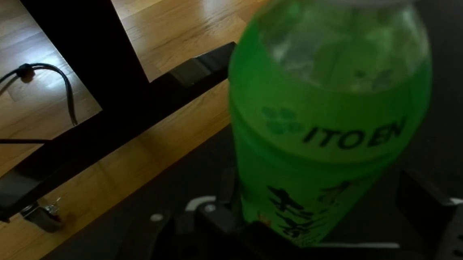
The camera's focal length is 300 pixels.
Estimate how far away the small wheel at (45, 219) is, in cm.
61.5
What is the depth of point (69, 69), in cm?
91.7
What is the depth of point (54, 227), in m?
0.636
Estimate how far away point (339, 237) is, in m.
0.224
